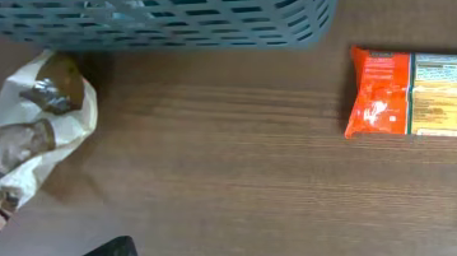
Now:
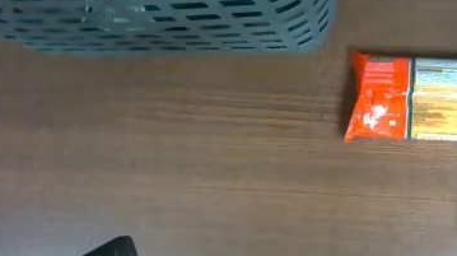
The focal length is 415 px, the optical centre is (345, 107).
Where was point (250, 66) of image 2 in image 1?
[249, 63]
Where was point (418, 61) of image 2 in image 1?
[418, 57]
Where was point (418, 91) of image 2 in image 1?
[418, 86]
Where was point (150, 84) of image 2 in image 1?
[150, 81]
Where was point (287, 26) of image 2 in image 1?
[286, 21]
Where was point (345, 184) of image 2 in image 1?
[345, 180]
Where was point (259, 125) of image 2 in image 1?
[258, 121]
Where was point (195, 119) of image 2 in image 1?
[195, 115]
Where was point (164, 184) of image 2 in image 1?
[164, 180]
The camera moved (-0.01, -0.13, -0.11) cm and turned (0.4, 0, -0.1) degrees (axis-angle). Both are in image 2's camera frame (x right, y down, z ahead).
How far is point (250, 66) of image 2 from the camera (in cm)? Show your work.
Match in image 1: (249, 63)
Lens distortion: small
Corrected for the turn = (249, 63) rotated by (-0.4, 0, 0.1) degrees = (249, 66)
Disparity in x = 249 - 250 = -1 px, too small to triangulate
Depth ≈ 46.2 cm
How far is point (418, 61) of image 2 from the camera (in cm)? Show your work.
Match in image 1: (418, 57)
Lens distortion: small
Corrected for the turn = (418, 57) rotated by (-0.4, 0, 0.1) degrees = (418, 60)
Disparity in y = 60 - 61 = -1 px, too small to triangulate
Depth ≈ 41.2 cm
